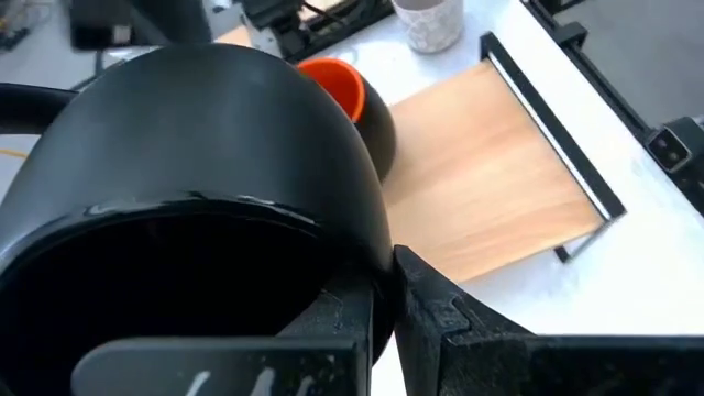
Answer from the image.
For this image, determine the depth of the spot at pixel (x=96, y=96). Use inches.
3.5 in

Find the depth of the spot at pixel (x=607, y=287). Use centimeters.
38.1 cm

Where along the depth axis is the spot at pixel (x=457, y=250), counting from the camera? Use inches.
12.0 in

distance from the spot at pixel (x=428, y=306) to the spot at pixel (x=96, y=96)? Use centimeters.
9.4 cm

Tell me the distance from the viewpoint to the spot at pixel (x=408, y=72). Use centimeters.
56.8 cm

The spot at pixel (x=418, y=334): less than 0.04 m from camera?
no

